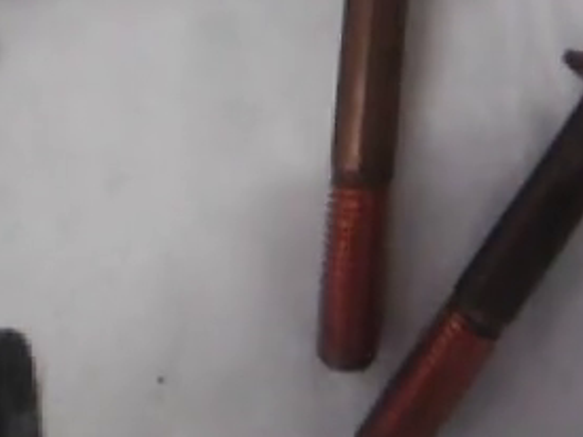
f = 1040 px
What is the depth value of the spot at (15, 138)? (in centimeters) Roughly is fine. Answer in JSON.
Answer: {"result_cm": 18}
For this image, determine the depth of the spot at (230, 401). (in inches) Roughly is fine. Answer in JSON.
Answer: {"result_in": 7}
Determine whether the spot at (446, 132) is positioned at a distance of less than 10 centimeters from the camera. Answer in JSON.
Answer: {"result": false}
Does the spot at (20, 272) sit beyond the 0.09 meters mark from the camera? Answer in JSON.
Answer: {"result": true}
